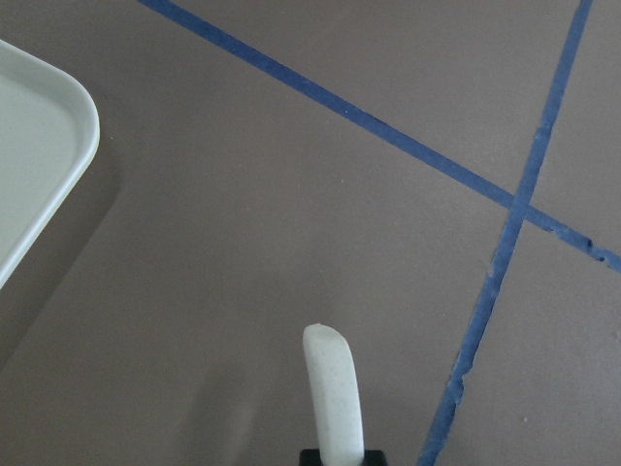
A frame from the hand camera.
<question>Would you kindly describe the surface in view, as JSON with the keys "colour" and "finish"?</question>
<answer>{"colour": "grey", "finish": "plain and matte"}</answer>
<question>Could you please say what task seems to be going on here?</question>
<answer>Moving a slim white object over a surface</answer>
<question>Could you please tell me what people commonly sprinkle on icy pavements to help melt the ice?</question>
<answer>Salt</answer>
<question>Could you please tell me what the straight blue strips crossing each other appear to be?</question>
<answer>Blue tape</answer>
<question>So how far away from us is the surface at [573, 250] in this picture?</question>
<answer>Roughly 26.3 centimeters from the viewpoint.</answer>
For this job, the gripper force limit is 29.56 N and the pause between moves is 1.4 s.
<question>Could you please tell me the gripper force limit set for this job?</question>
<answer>29.56 N</answer>
